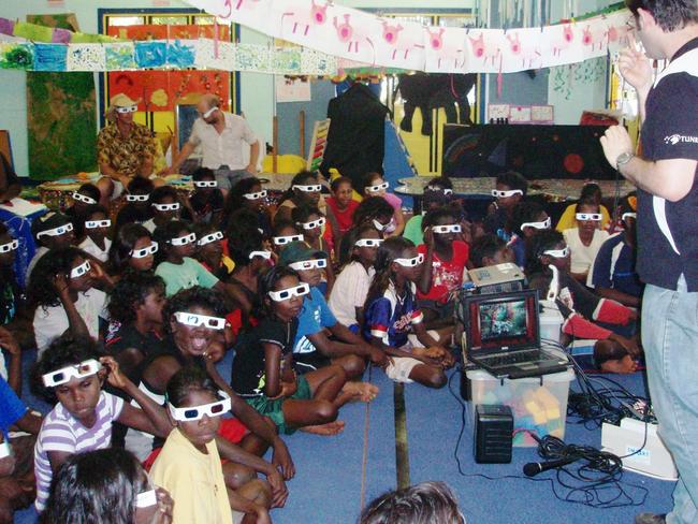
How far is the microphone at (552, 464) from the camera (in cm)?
396.5
